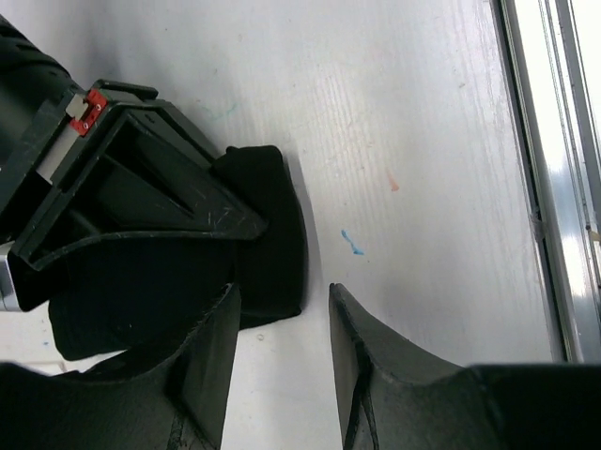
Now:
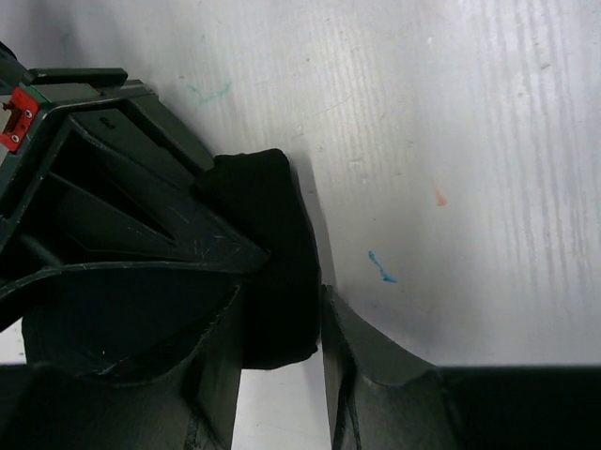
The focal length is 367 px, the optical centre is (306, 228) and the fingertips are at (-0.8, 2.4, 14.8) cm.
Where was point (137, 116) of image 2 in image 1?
[168, 118]
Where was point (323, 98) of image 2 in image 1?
[305, 113]
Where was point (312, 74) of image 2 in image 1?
[297, 96]
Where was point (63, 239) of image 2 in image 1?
[103, 218]
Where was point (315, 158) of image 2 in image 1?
[300, 159]
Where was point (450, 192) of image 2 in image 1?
[401, 180]
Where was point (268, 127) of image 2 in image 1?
[263, 135]
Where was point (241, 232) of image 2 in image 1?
[247, 205]
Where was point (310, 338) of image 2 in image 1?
[295, 301]
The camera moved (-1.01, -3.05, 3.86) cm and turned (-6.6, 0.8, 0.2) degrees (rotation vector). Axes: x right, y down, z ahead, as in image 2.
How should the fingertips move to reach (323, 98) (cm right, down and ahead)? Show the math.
Match in image 1: (305, 113)
Lens distortion: small
Corrected for the turn = (305, 113) rotated by (6.6, -0.8, -0.2) degrees = (299, 65)
Shift in y = 65 - 98 = -33 px
Pixels from centre = 65 - 228 = -163 px
Depth = (focal length · move down - pixels from centre · move ahead) / shift = (367 · (-3.05) - (-163) · 3.86) / (-33) = (-1119.35 - (-629.18)) / (-33) = -490.17 / (-33) = 14.9 cm
Right of the camera = (x - centre x) · depth / focal length = (323 - 306) · 14.9 / 367 = 0.7 cm
Down from the camera = (y - centre y) · depth / focal length = (98 - 228) · 14.9 / 367 = -5.3 cm
Offset = (right, down, depth) - fingertips = (0.7, -5.3, 14.9) - (-0.8, 2.4, 14.8) = (1.5, -7.7, 0.1) cm
Would closing now pinch that exact spot? no
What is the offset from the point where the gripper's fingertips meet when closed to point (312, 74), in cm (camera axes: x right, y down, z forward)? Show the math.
Match in image 1: (297, 96)
Lens distortion: small
Corrected for the turn = (297, 96) rotated by (6.6, -0.8, -0.2) degrees = (291, 46)
Shift in y = 46 - 74 = -28 px
Pixels from centre = 46 - 228 = -182 px
Depth = (focal length · move down - pixels from centre · move ahead) / shift = (367 · (-3.05) - (-182) · 3.86) / (-28) = (-1119.35 - (-702.52)) / (-28) = -416.83 / (-28) = 14.9 cm
Right of the camera = (x - centre x) · depth / focal length = (312 - 306) · 14.9 / 367 = 0.2 cm
Down from the camera = (y - centre y) · depth / focal length = (74 - 228) · 14.9 / 367 = -6.3 cm
Offset = (right, down, depth) - fingertips = (0.2, -6.3, 14.9) - (-0.8, 2.4, 14.8) = (1.0, -8.7, 0.1) cm
Would closing now pinch that exact spot? no
